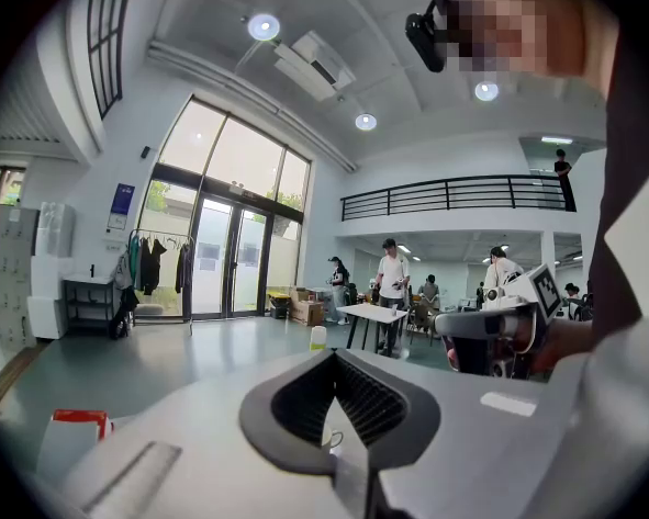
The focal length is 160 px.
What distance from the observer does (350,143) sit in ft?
16.853

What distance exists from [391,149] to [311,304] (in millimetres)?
5014

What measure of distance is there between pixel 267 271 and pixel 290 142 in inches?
135.13

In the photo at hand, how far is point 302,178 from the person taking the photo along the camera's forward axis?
14.986 feet

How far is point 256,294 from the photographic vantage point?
360.5 centimetres

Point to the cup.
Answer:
(331,437)

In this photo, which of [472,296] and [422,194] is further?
[472,296]

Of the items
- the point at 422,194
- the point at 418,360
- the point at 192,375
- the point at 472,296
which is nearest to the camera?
the point at 192,375

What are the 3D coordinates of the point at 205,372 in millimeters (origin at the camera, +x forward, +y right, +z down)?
(1327, -1267, 1173)

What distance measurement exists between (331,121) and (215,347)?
20.314 feet

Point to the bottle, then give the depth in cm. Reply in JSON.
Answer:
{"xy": [317, 338], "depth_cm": 55.7}

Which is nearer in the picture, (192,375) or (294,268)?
(192,375)

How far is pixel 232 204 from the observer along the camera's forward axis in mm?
3151

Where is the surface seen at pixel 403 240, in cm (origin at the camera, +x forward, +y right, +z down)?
(507.4, 257.5, -62.9)

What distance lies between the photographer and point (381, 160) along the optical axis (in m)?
4.567

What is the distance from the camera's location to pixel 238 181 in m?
3.213

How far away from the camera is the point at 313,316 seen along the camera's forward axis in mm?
3536

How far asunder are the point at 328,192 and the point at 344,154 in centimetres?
162.2

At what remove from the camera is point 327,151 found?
441.7 cm
